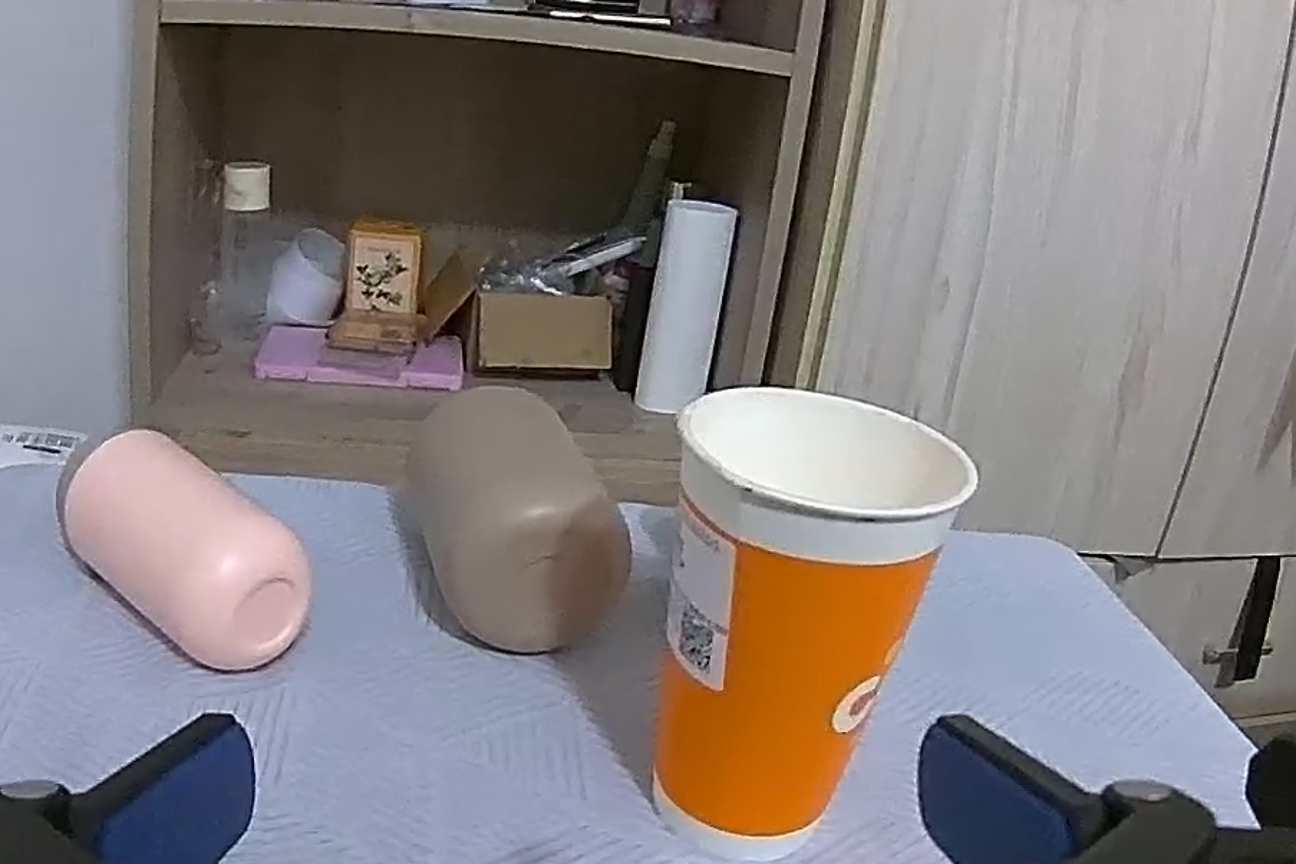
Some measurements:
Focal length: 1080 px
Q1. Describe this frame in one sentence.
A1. A gripper faces a cloth-covered table holding a tall paper cup and two rounded containers lying on their sides, with a cluttered wooden shelf and cabinet doors behind.

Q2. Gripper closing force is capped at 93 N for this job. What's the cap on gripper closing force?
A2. 93 N

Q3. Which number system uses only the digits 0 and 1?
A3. Binary

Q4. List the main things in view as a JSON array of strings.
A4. ["orange and white paper cup", "pink rounded container", "brown rounded container", "pale blue tablecloth", "wooden shelf", "cardboard box", "white cylinder", "wooden cabinet doors", "gripper fingers"]

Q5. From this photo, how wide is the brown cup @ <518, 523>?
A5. 7.3 centimetres

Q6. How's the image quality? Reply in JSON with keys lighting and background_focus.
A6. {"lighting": "indoor, adequate", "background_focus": "slightly soft"}

